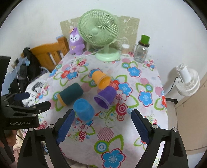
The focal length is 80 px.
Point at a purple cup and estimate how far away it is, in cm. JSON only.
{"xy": [105, 97], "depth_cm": 27.4}
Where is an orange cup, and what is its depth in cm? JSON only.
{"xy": [101, 79], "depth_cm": 34.7}
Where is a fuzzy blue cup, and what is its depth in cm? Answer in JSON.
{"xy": [83, 111], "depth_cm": 23.6}
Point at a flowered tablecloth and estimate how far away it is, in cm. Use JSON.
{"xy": [145, 80], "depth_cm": 39.2}
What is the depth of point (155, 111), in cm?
29.0
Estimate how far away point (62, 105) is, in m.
0.331
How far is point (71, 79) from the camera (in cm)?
42.2
